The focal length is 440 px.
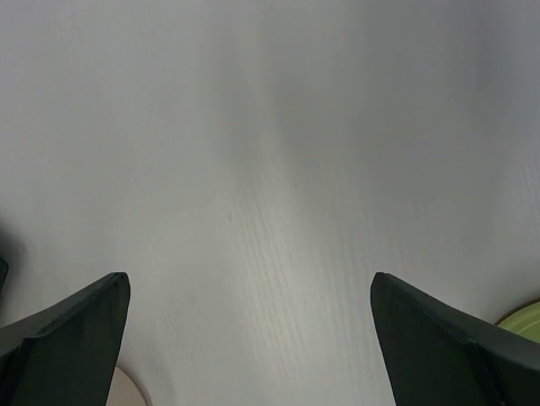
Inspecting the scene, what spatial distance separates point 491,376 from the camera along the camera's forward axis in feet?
0.247

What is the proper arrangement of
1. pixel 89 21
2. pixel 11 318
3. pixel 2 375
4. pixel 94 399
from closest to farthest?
pixel 2 375 < pixel 94 399 < pixel 89 21 < pixel 11 318

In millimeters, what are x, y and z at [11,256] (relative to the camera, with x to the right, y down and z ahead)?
(-214, 45, 352)

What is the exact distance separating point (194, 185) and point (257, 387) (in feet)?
0.482

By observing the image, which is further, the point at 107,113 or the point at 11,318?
the point at 11,318

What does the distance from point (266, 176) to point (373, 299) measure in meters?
0.138

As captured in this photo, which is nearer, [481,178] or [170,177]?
[481,178]

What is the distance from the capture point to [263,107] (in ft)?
0.866

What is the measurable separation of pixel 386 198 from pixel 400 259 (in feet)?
0.118

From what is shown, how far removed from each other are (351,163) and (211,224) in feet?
0.324

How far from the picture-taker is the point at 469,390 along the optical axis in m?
0.082

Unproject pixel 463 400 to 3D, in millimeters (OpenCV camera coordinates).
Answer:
(38, 39, 85)

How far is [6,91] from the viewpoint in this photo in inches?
12.73

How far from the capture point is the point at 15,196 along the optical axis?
339 millimetres

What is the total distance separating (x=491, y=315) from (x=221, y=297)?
16.4 cm

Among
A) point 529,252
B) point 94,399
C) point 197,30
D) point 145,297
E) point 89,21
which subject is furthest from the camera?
point 145,297

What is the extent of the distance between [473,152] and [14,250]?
343 mm

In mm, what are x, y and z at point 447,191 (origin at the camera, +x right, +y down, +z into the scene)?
(95, -6, 240)

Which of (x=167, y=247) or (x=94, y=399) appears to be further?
(x=167, y=247)

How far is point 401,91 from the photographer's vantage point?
239 mm

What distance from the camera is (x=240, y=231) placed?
28.3 cm

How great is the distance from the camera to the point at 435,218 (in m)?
0.244

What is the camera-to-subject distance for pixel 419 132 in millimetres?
240
